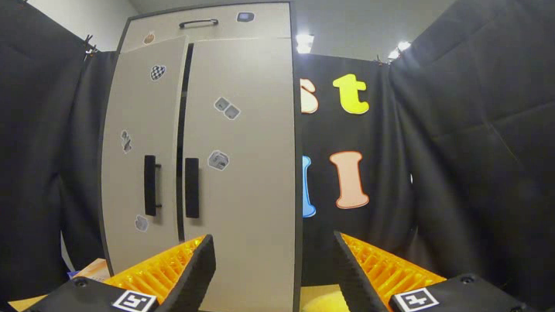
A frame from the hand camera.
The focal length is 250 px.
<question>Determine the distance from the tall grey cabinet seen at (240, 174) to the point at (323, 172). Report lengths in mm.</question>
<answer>Looks like 699 millimetres.</answer>
